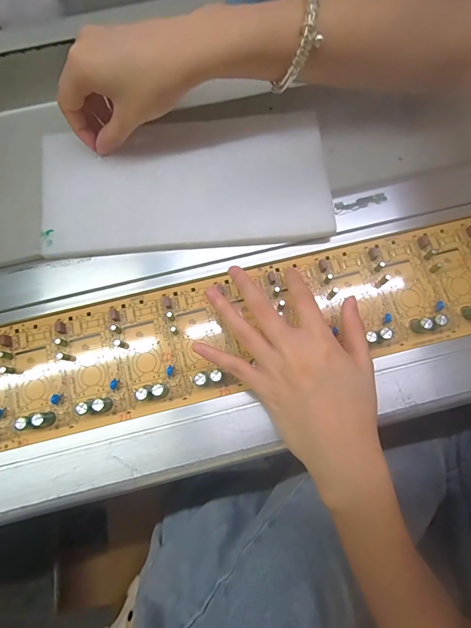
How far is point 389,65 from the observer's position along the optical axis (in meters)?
0.24

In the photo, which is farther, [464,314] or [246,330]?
[464,314]

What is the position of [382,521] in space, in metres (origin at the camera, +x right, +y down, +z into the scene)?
(0.093, 0.130, 0.210)

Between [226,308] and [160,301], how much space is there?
0.07 meters

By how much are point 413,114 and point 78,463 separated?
364mm

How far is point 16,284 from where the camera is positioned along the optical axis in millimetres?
271

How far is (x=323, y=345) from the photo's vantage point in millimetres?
218

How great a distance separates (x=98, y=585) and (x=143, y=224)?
2.639 ft

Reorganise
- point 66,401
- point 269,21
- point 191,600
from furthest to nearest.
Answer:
point 191,600, point 66,401, point 269,21

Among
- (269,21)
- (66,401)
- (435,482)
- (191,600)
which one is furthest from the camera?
(435,482)

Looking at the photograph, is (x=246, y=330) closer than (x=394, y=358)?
Yes

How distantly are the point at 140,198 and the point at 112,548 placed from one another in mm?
764

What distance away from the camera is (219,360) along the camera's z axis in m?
0.23

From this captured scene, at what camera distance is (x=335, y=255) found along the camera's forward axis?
283 mm

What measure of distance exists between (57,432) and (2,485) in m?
0.05

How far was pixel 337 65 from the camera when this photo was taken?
0.781ft

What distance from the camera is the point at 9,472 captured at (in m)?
0.24

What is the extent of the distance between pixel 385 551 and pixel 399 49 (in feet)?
1.11

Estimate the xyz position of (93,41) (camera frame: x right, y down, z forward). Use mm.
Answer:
(-91, -175, 214)

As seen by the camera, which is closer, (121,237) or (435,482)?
(121,237)

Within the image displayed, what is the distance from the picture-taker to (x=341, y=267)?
280 mm

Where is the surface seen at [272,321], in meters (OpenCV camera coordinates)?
(0.026, 0.005, 0.228)

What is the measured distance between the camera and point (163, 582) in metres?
0.36
